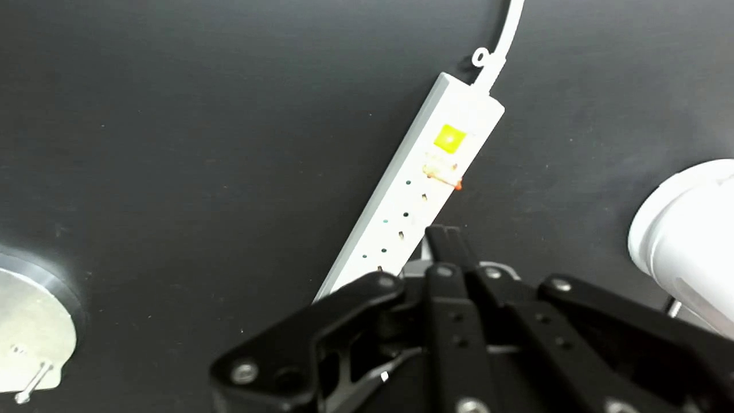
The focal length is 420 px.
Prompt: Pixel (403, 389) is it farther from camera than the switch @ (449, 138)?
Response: no

